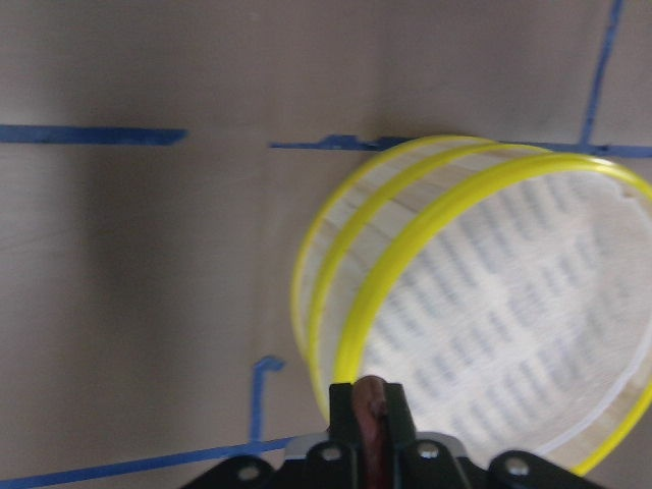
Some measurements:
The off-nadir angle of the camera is 24 deg.
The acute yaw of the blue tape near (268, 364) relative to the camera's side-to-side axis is 72 deg.
